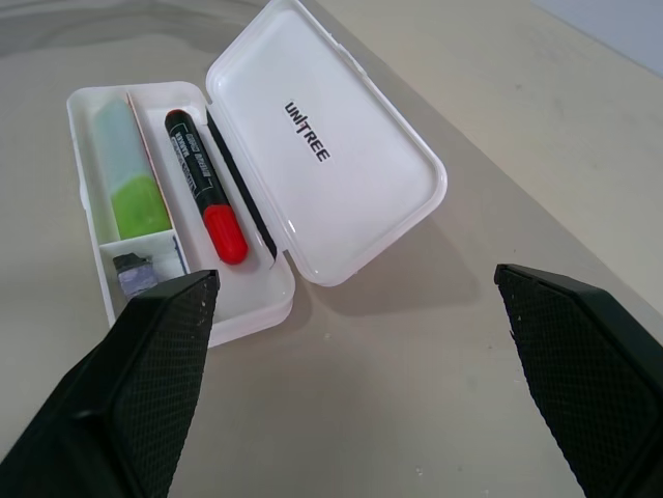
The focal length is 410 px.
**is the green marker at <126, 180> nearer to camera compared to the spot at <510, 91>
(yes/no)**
Yes.

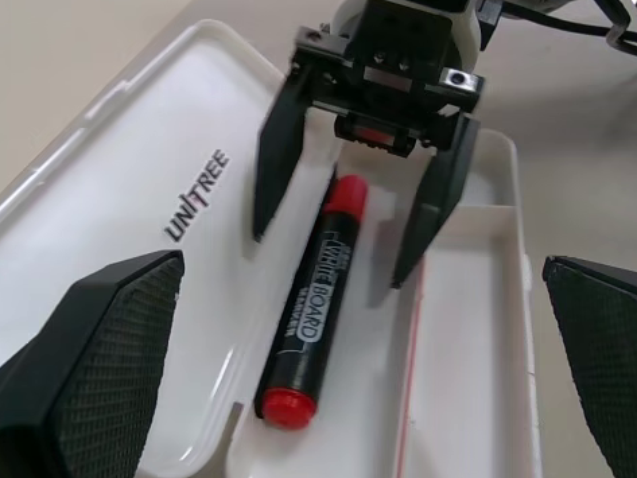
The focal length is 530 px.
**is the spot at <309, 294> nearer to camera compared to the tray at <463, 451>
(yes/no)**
No.

